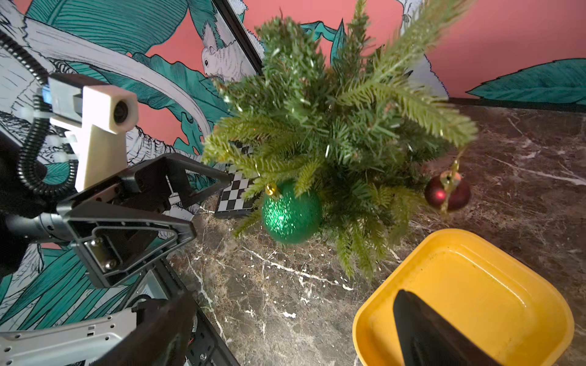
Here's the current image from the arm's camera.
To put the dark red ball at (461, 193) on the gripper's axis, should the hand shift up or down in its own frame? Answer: up
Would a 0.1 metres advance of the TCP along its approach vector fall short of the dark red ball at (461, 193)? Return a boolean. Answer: false
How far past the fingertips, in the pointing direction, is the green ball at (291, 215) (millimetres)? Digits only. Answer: 81
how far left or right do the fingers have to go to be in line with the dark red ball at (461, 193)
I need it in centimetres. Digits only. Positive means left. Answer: -11.4
